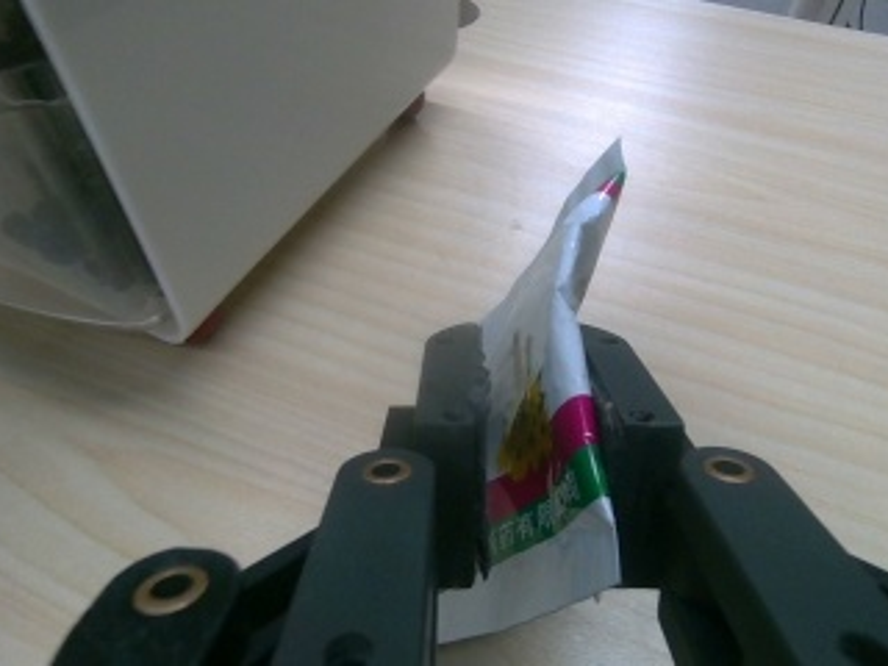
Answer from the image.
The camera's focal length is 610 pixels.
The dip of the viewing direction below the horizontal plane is 50°.
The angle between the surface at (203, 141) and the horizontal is 90°.
